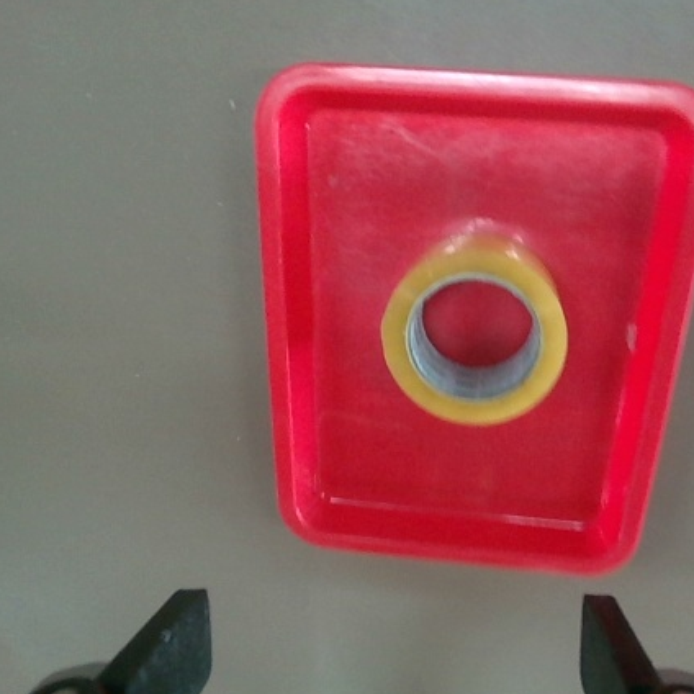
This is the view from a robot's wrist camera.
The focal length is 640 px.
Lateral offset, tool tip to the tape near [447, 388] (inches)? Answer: right by 0.6
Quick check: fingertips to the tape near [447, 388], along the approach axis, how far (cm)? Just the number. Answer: 24.7
